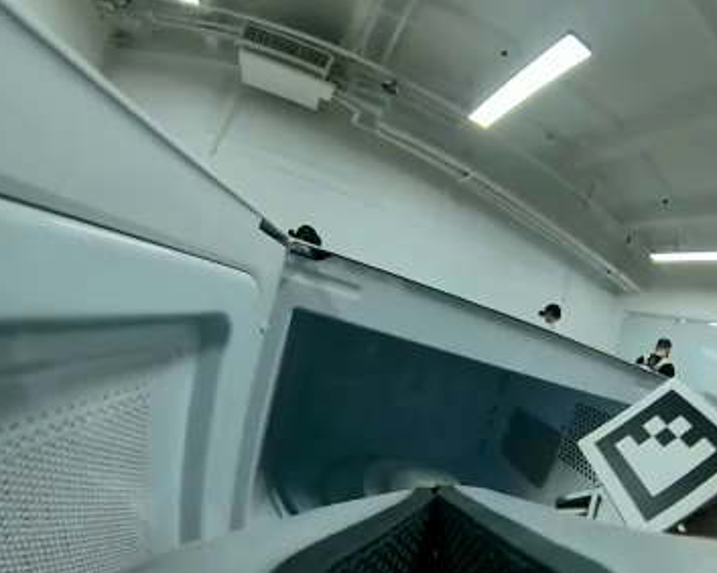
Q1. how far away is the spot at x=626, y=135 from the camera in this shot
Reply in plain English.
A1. The spot at x=626, y=135 has a depth from the camera of 249.1 centimeters.

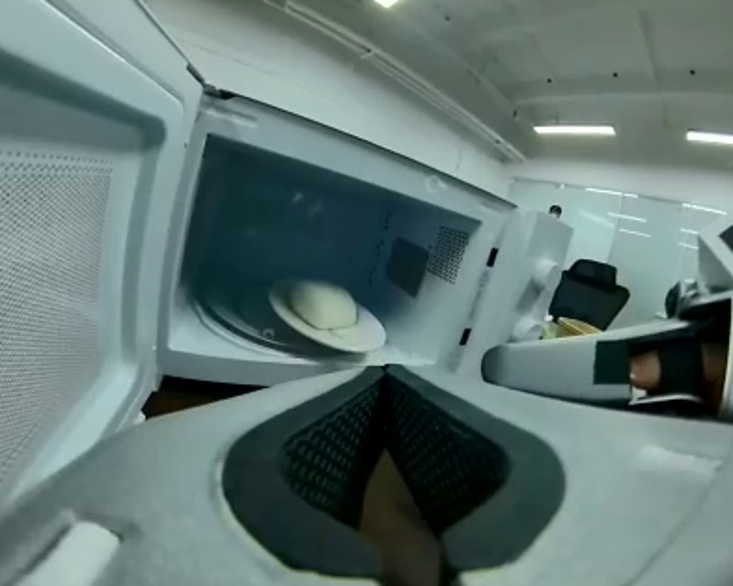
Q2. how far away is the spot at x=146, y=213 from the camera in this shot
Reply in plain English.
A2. The spot at x=146, y=213 has a depth from the camera of 14.0 centimeters.

